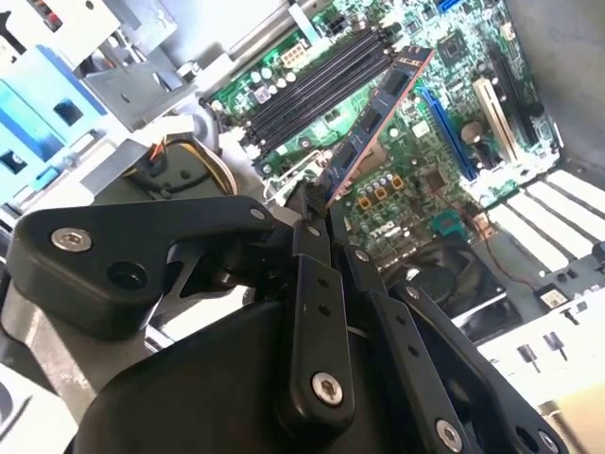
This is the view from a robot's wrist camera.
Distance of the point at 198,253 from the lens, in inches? 3.7
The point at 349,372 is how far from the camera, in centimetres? 6.9
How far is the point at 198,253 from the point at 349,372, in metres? 0.048
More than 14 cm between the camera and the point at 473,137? Yes
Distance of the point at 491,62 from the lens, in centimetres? 31.7
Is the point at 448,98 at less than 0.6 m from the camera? Yes
